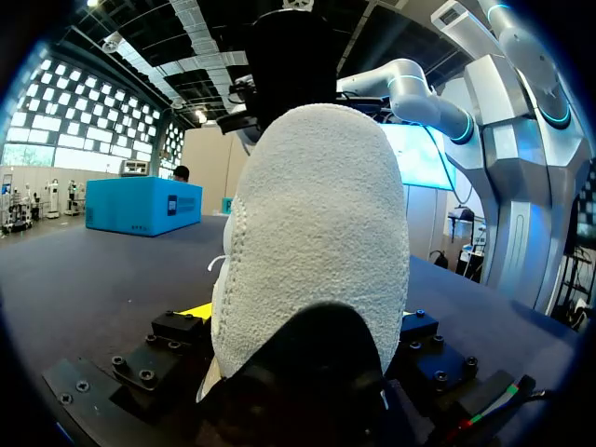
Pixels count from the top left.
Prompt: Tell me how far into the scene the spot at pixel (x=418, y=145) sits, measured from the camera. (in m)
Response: 1.578 m.

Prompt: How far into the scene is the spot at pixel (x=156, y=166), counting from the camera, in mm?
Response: 4587 mm.

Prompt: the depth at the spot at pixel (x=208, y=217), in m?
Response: 0.890 m.

